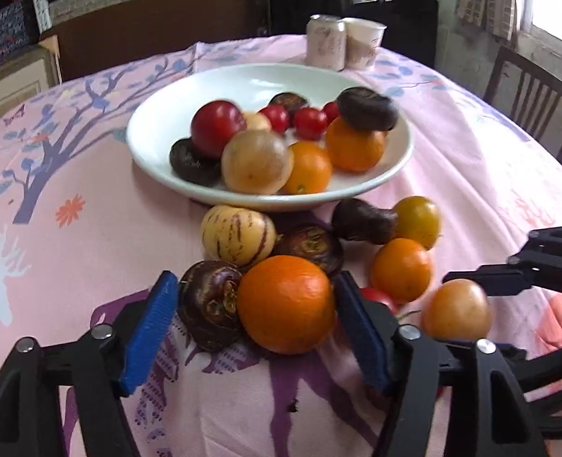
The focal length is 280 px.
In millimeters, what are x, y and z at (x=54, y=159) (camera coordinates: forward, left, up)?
(233, 251, 72)

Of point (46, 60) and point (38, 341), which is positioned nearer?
point (38, 341)

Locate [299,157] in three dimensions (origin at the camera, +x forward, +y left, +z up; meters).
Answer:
(0.171, -0.012, 0.044)

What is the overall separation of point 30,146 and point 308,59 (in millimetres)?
443

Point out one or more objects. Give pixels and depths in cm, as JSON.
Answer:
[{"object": "dark purple fruit", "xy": [211, 303], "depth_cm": 12.0}, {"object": "white bowl", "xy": [163, 123], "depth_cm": 24.1}]

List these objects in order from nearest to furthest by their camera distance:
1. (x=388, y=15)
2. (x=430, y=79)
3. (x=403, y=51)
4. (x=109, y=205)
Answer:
(x=109, y=205) < (x=430, y=79) < (x=388, y=15) < (x=403, y=51)

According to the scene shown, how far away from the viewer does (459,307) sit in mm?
121

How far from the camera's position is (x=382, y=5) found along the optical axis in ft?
3.051

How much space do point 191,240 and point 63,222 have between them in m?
0.115

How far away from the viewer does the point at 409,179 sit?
22.5cm

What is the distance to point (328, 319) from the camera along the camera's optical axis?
11.7 cm

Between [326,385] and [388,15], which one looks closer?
[326,385]

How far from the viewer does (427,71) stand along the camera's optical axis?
408 mm

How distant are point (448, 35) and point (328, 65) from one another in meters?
1.383

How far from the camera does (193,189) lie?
0.508 feet

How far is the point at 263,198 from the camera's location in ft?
0.496

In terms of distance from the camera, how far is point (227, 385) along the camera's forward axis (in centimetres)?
12.2

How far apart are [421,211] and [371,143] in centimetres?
6.4
